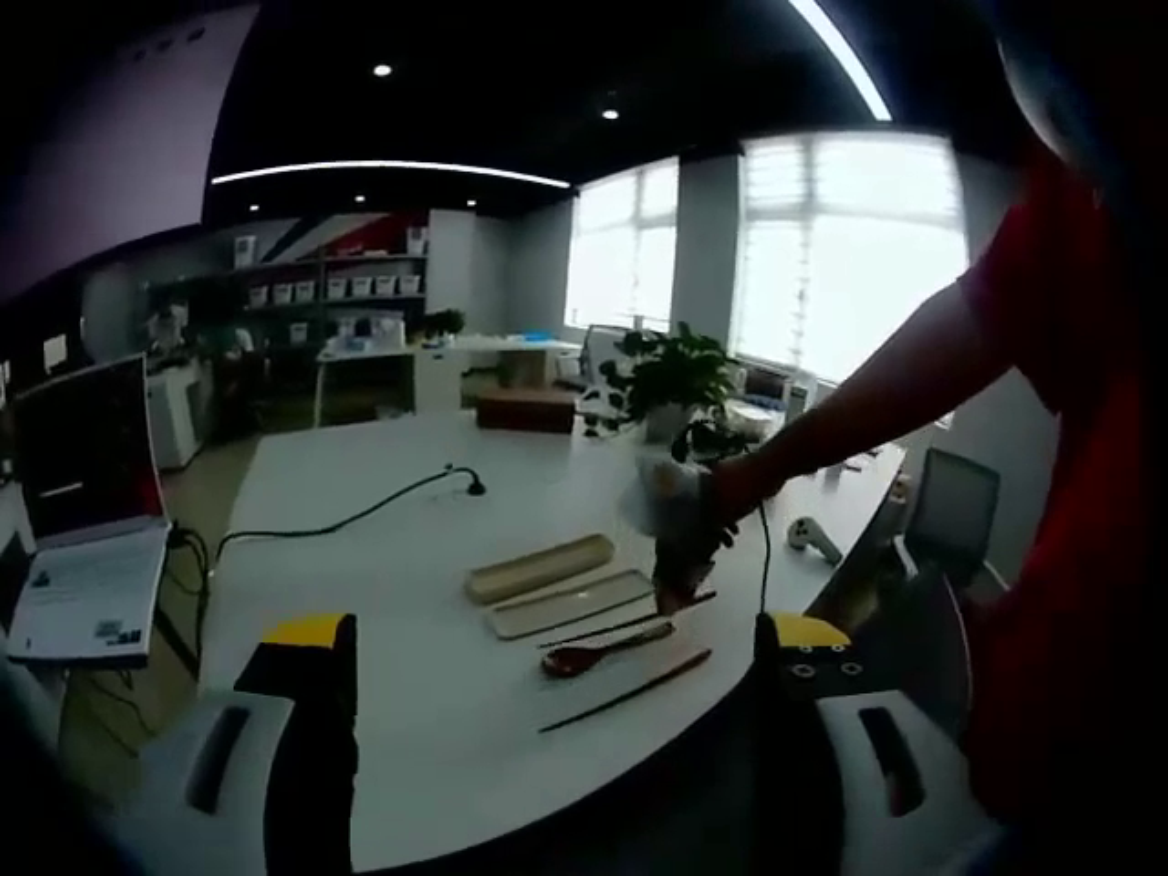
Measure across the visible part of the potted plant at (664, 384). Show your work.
Real size: about 44.6 cm
Edges: (584, 396), (727, 375)
Size in the image = sqrt((727 - 584)^2 + (396 - 375)^2) = 145 px
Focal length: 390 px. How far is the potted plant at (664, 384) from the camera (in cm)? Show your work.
Depth = focal length * real size / size in the image = 390 * 44.6 / 145 = 120.0 cm
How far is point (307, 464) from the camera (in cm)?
81.6
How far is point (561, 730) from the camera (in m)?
0.308
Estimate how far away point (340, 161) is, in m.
2.776
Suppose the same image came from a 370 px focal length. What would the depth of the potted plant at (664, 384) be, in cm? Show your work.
Depth = focal length * real size / size in the image = 370 * 44.6 / 145 = 113.8 cm
